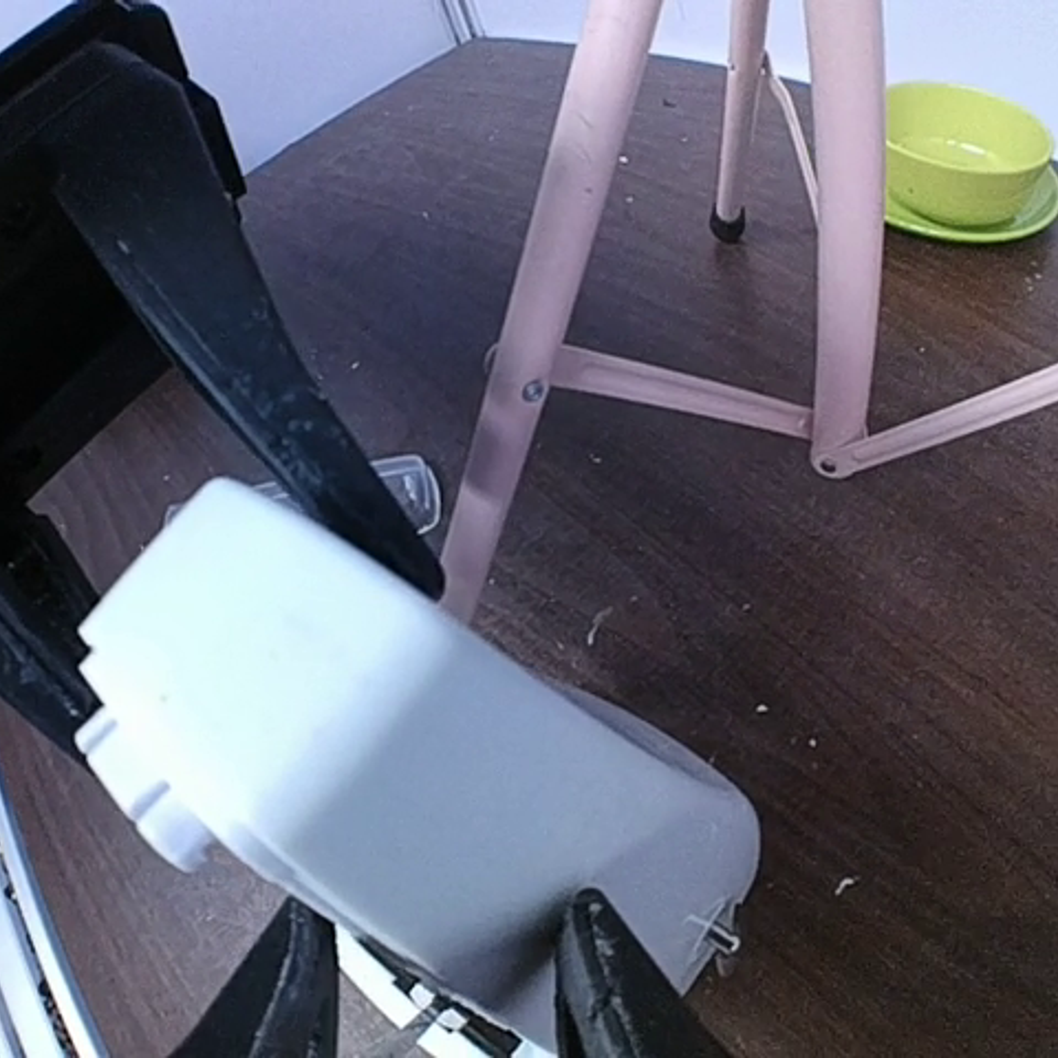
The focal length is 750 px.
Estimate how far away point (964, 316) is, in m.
0.290
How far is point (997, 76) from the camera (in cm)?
34.0
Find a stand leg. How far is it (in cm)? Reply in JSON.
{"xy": [607, 67], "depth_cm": 11.5}
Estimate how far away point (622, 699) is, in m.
0.252
